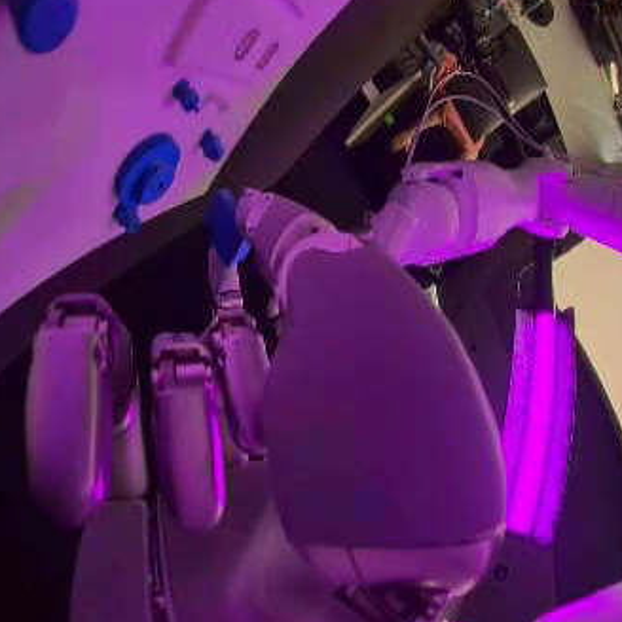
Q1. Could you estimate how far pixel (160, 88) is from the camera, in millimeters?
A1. It's 123 millimeters away.

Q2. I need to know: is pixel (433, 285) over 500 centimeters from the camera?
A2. Nope.

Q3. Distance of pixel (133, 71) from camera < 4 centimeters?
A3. Nope.

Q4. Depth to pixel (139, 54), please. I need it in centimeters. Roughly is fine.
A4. Its depth is about 9 centimeters.

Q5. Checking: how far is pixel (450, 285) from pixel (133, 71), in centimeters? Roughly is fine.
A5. It's about 286 centimeters.

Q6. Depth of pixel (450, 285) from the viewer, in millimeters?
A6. 2496 millimeters or so.

